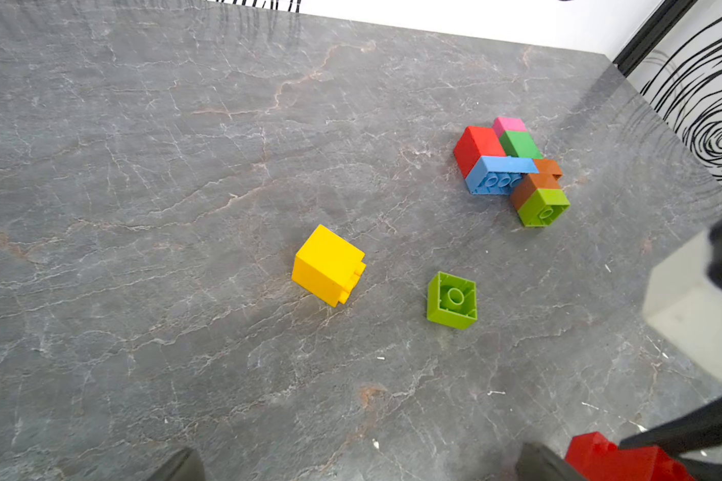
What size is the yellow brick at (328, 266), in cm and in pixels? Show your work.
Physical size ~ 4.4 cm
Opposite edges: (300, 248), (355, 284)
Apparent size = sqrt((355 - 300)**2 + (284 - 248)**2) = 66 px
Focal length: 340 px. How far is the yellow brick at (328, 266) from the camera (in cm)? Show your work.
Depth = focal length * physical size / apparent size = 340 * 4.4 / 66 = 22.7 cm
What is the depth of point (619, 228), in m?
0.395
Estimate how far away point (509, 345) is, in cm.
28.0
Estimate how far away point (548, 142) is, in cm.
44.2
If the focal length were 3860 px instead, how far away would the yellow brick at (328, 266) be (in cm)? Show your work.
Depth = focal length * physical size / apparent size = 3860 * 4.4 / 66 = 257.3 cm
